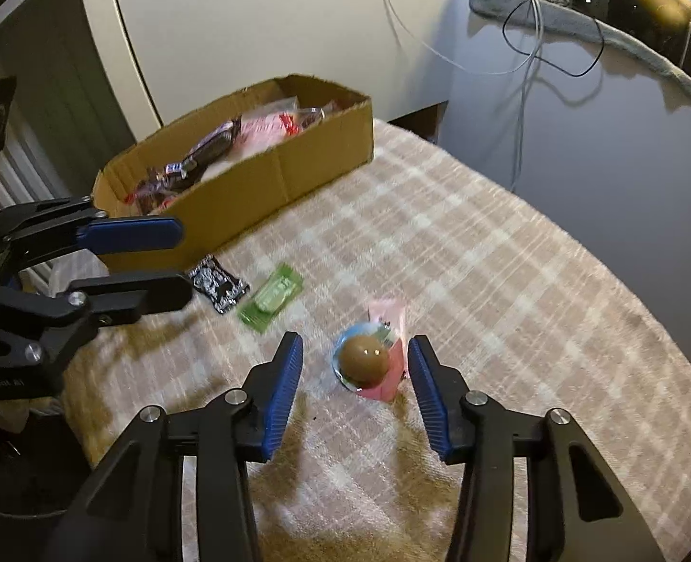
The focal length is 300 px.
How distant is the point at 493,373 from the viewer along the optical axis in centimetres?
15.5

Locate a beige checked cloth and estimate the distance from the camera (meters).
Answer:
(470, 261), 0.198 meters

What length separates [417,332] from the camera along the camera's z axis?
0.570ft

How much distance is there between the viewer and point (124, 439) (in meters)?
0.053

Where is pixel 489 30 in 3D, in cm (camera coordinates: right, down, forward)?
(30.0, -51.9, 39.4)

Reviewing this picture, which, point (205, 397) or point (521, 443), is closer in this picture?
point (521, 443)

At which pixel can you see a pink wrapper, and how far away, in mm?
(389,342), 162 mm

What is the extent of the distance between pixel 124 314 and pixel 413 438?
14.9 cm

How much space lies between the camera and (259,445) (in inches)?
2.54

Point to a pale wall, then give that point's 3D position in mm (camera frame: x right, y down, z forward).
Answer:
[254,36], at (-130, -337, 291)

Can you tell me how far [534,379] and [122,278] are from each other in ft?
0.715

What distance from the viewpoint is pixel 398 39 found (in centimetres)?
41.7

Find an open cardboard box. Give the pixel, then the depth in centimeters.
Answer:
(273, 174), 20.9 centimeters

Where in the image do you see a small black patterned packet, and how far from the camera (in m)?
[217, 283], 0.199 m

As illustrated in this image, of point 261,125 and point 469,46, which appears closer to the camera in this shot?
point 261,125

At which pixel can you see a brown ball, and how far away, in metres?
(364, 358), 0.148 metres

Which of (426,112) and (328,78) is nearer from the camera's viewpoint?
(328,78)

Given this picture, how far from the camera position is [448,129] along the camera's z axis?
68.5 centimetres

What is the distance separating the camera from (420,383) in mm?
100

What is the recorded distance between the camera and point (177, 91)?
0.940 feet

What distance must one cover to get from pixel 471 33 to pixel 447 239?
1.920 feet

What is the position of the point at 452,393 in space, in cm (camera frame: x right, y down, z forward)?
(3.4, 3.6, 8.4)

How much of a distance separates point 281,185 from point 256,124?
76mm
